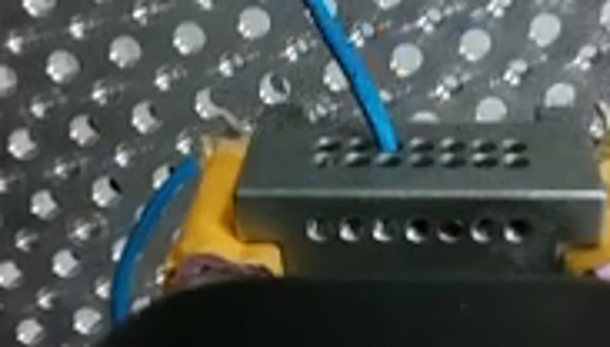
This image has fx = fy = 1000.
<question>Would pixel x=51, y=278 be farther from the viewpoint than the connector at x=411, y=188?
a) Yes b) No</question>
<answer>a)</answer>
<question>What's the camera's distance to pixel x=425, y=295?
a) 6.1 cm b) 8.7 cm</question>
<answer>b)</answer>
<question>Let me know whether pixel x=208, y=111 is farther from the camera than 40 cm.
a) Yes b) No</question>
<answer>b)</answer>
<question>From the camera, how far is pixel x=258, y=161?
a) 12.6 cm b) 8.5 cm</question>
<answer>a)</answer>
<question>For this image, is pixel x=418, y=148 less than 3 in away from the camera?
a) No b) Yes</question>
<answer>a)</answer>
